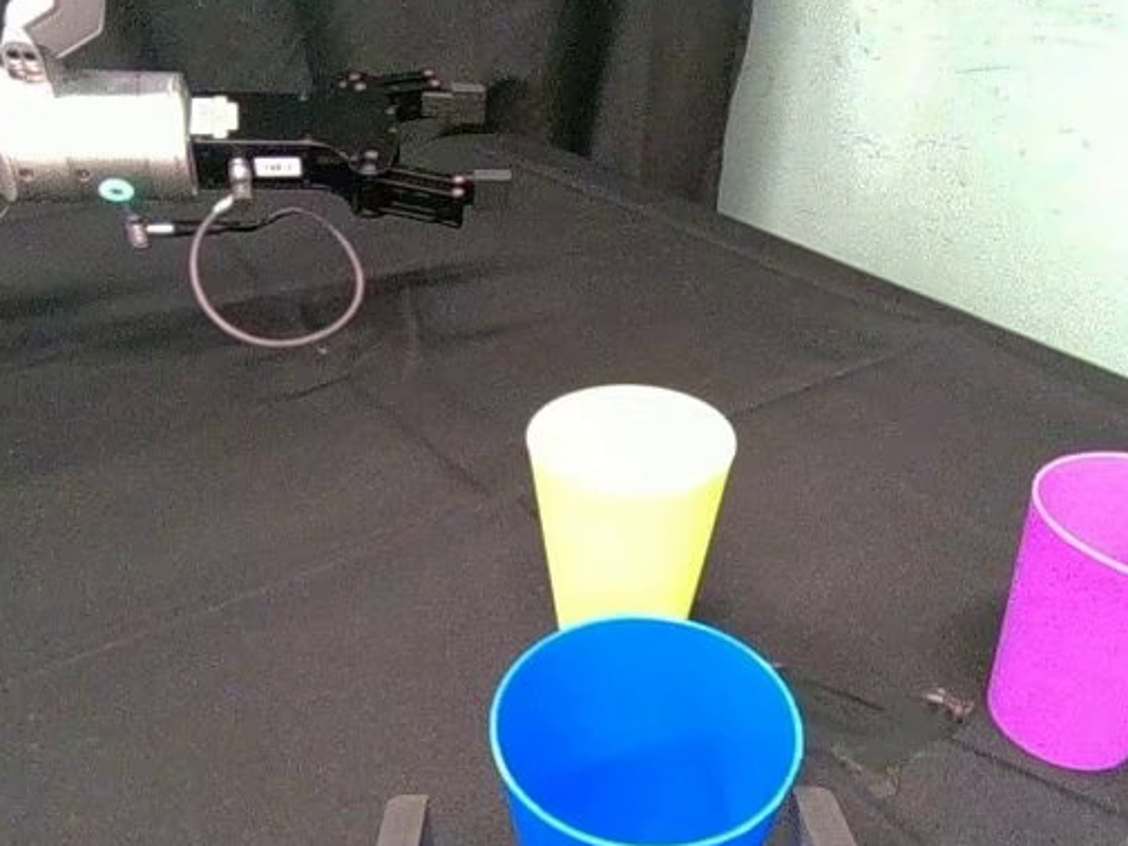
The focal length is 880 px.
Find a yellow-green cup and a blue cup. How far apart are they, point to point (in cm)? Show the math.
Yellow-green cup: at (631, 460), depth: about 29.6 cm
Blue cup: at (646, 737), depth: about 22.7 cm
Offset across the image: about 7.8 cm
Depth offset = 29.6 - 22.7 = 6.9 cm
Total distance = sqrt(offset across the image^2 + depth offset^2) = sqrt(7.8^2 + 6.9^2) = 10.4 cm
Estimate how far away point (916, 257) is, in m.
0.861
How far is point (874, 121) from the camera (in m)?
0.854
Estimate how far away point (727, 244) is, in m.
0.639
